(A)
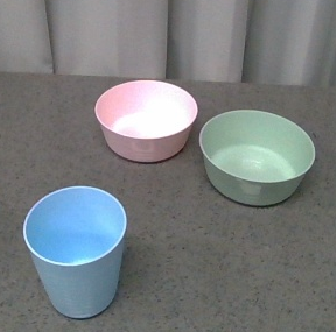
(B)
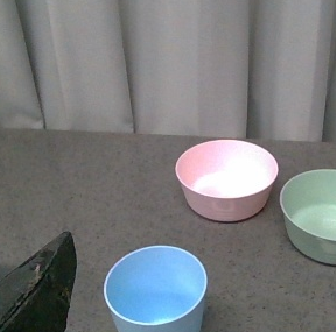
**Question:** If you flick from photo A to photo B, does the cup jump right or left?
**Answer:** right

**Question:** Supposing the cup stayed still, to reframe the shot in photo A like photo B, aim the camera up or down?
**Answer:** up

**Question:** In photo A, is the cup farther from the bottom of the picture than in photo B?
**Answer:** yes

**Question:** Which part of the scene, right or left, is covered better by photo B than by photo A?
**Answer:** left

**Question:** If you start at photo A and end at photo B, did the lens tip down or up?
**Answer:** up

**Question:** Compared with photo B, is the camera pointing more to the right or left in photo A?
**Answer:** right

